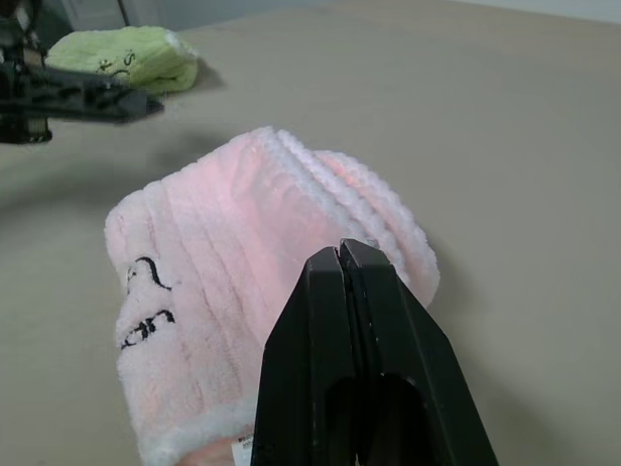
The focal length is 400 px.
**Question:** For this image, determine the depth of the point at (315,335). Report lengths in m.
**Answer:** roughly 0.063 m

**Question:** What is the direct line distance between the point at (315,335) and the point at (217,342)? Report lengths in m.
**Answer:** roughly 0.075 m

**Question:** distance from camera to the point at (146,295)? Report lengths in m.
**Answer:** roughly 0.149 m

**Question:** The point at (429,367): less than 0.04 m from camera?
**Answer:** no

**Question:** In this photo, does the point at (168,66) lie less than 0.7 m from the point the shot was taken from?
**Answer:** yes

**Question:** Tell me if the point at (200,319) is nearer to the camera than 0.3 m.
**Answer:** yes

**Question:** How far into the scene is the point at (217,342), counting from the camera? Report lengths in m.
**Answer:** roughly 0.129 m

